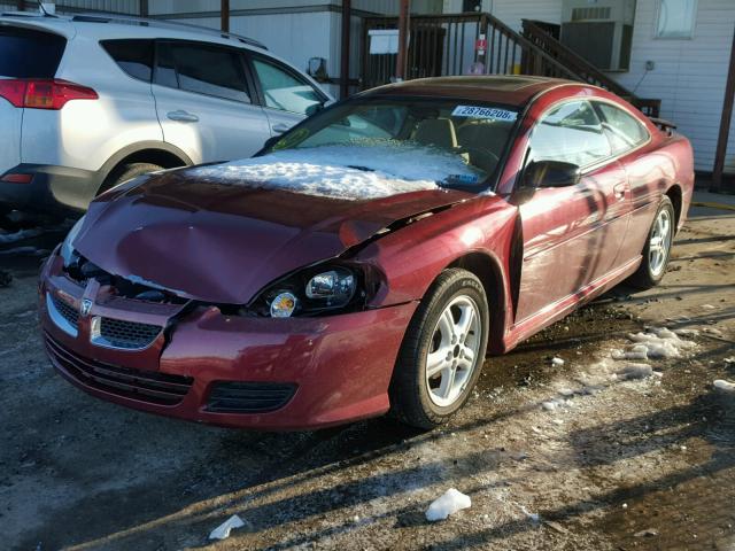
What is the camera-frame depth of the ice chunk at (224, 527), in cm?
260.9
